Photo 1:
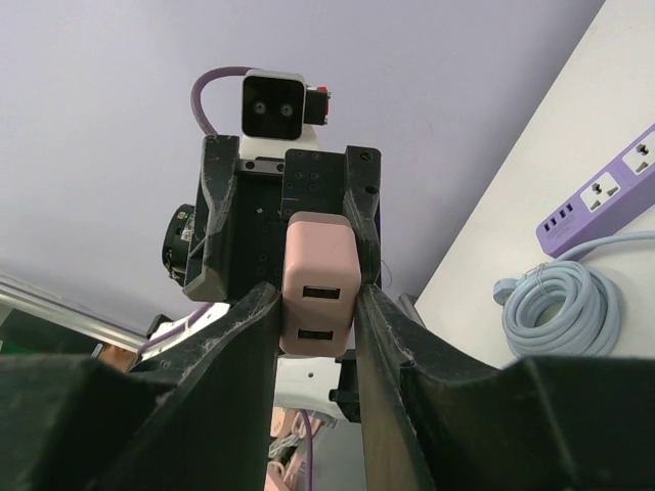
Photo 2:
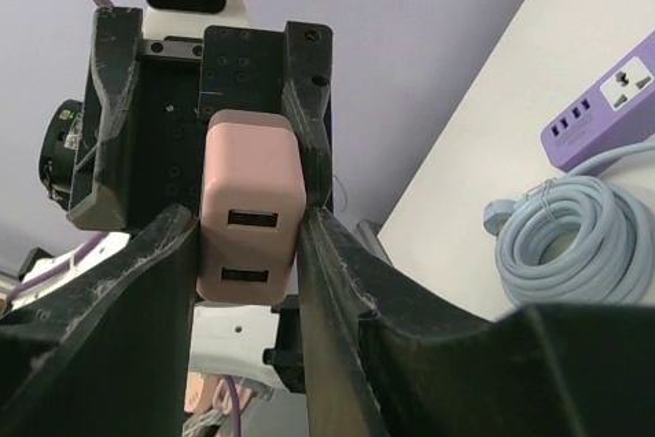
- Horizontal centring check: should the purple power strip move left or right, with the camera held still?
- left
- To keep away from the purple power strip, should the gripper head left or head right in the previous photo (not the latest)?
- left
